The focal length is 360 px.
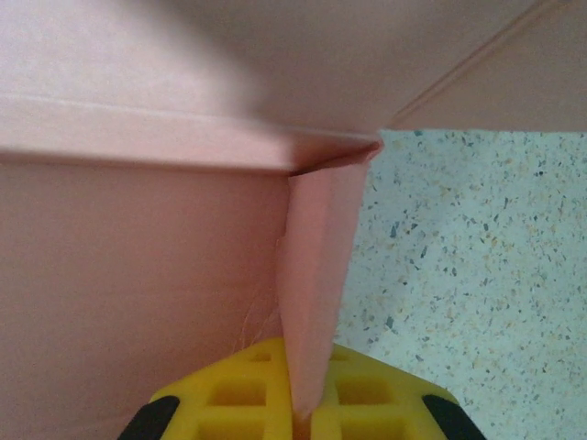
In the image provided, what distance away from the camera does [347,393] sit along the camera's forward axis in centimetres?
7.2

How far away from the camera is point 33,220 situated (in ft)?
0.25

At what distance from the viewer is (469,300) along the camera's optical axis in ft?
0.47

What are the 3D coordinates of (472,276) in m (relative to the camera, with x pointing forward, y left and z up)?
(0.143, -0.071, -0.021)

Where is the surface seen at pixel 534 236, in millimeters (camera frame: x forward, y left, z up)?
(160, -107, -6)

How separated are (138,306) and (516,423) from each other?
17.0cm

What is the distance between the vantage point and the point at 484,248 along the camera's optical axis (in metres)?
0.14

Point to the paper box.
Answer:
(138,303)

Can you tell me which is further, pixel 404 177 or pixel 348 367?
pixel 404 177

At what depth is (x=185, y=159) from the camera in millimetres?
82

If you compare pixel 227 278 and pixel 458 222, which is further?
pixel 458 222

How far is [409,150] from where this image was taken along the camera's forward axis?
126 mm

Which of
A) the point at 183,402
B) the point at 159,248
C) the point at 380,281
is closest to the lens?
the point at 183,402

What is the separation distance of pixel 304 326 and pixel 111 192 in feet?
0.18

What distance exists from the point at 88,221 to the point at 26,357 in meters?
0.03

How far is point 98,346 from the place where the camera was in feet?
0.28

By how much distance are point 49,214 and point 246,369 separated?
5.5 centimetres

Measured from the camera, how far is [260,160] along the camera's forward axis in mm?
86
